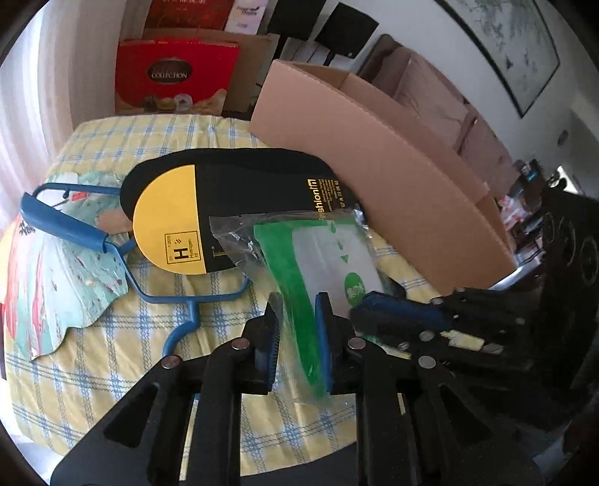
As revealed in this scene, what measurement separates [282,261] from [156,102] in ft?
1.927

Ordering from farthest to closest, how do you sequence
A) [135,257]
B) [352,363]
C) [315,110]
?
1. [315,110]
2. [135,257]
3. [352,363]

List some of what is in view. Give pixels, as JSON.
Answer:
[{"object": "checked bench", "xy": [112, 374]}]

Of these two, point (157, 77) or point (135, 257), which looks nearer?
point (135, 257)

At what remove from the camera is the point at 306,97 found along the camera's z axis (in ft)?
0.715

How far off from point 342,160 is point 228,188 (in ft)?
0.433

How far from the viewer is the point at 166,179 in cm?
16.0

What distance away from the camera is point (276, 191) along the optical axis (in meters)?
0.203

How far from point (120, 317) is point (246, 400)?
0.105 metres

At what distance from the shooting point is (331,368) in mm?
71

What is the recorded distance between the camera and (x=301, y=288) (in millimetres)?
134

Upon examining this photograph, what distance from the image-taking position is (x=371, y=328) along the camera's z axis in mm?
117

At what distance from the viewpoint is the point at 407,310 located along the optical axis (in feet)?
0.390

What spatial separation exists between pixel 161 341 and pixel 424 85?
1144mm

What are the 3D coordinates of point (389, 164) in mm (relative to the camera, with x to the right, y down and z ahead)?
(95, -80, 217)

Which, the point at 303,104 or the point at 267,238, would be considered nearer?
the point at 267,238

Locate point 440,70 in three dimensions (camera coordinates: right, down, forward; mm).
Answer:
(814, -980, 852)

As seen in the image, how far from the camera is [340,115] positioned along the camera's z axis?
0.213 meters
